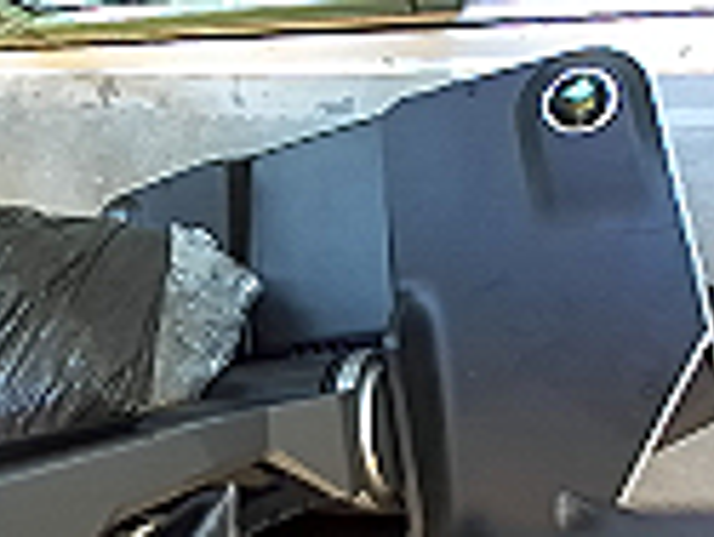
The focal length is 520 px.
Q1. Which would the camera see as farther away: the spot at pixel (219,191) or the spot at pixel (682,317)?
A1. The spot at pixel (219,191).

Q2. Checking: how far is the spot at pixel (705,334) from my camera right now, in mm?
A2. Around 371 mm.

Q3. Distance of the spot at pixel (654,288) from the lens, in mm?
A3. Around 391 mm.

Q4. How much distance separates the camera from the spot at pixel (562,254), in mm?
A4. Around 417 mm.

Q5. So how far away from us is the spot at pixel (117,225) in this picture, in mm?
A5. Around 399 mm.

